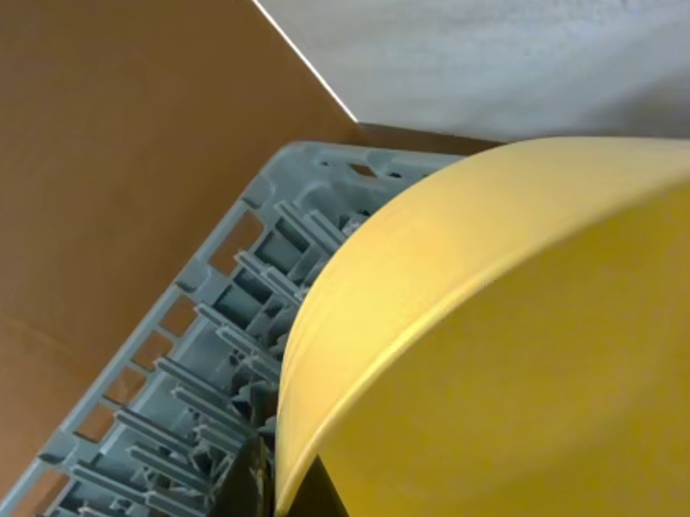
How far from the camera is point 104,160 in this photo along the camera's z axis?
52.9 centimetres

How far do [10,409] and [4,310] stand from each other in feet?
0.38

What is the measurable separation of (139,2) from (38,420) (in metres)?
0.46

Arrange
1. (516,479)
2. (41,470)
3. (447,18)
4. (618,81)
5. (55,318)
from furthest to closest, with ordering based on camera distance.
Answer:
(55,318), (41,470), (447,18), (618,81), (516,479)

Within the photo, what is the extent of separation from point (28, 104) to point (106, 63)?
0.08 m

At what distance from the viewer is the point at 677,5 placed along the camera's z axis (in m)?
0.26

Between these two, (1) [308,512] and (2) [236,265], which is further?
(2) [236,265]

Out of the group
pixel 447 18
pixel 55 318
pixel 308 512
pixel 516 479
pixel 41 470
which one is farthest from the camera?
pixel 55 318

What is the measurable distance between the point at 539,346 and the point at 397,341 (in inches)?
3.41

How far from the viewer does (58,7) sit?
0.48 meters

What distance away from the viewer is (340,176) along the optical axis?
1.461 feet

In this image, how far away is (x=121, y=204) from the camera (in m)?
0.55

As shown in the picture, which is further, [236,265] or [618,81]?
[236,265]

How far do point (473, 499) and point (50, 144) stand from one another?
1.677 feet

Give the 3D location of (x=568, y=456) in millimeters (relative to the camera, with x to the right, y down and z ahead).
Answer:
(61, 55, 153)

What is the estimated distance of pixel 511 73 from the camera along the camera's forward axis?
1.242ft

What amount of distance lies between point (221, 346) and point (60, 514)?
0.21 metres

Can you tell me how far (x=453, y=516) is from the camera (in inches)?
5.81

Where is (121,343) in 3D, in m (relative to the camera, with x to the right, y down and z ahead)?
(-0.255, 0.096, 0.581)

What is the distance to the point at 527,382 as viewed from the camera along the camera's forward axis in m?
0.15

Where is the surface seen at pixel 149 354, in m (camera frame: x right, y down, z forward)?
(-0.177, 0.087, 0.463)

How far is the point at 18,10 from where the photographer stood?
462 millimetres

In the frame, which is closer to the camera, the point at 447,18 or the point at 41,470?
the point at 447,18
